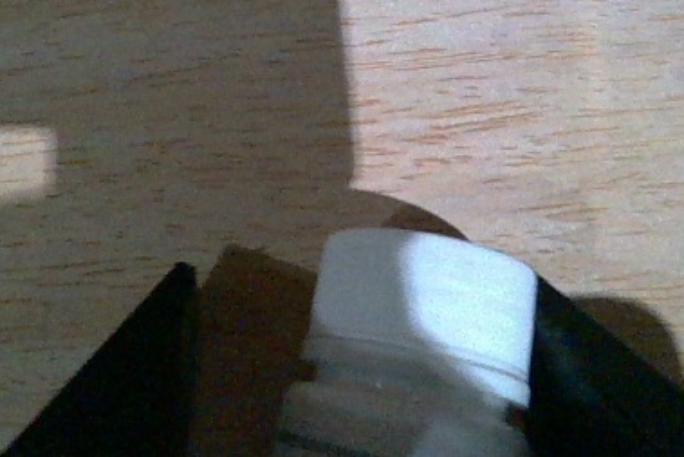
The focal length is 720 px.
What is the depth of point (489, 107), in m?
0.12
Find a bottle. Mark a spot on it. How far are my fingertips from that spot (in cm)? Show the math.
Where the fingertips would meet: at (345, 294), depth: about 10.0 cm
Bottle: at (399, 448), depth: about 7.5 cm
Forward = object depth - fingertip depth = 7.5 - 10.0 = -2.5 cm
Right of the fingertips: about 0.4 cm
Down from the fingertips: about 1.1 cm
Total distance = sqrt(forward^2 + right^2 + down^2) = sqrt((-2.5)^2 + 0.4^2 + 1.1^2) = 2.8 cm
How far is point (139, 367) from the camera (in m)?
0.08
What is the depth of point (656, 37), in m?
0.12
